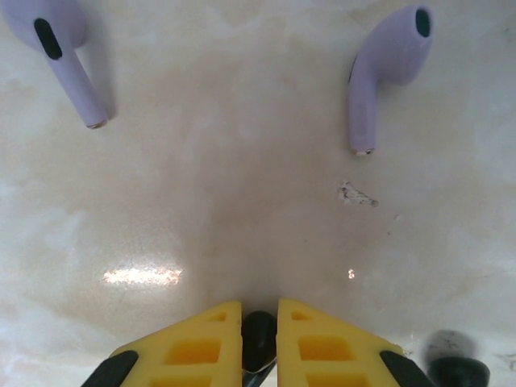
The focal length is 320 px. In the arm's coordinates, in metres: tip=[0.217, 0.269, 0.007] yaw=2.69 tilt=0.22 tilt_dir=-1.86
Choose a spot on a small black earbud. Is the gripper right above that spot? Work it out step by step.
Small black earbud: pixel (259, 339)
Going straight down, the gripper lands at: (260, 316)
Offset right in the image ≈ 0.000 m
Offset up in the image ≈ -0.001 m
Image right, in the arm's axes = (cos(yaw), sin(yaw)) = (cos(2.69), sin(2.69)) = (-0.900, 0.436)
Image up, in the arm's axes = (-sin(yaw), cos(yaw)) = (-0.436, -0.900)
Move = offset right * image right + offset up * image up = 0.000 * (-0.900, 0.436) + (-0.001) * (-0.436, -0.900) = (0.000, 0.001) m
Target = tip + move = (0.217, 0.269) + (0.000, 0.001) = (0.217, 0.270) m
Length of the move = sqrt(0.000^2 + 0.001^2) = 0.001 m
Lined up (within 0.02 m)? 0.001 < 0.02, so yes
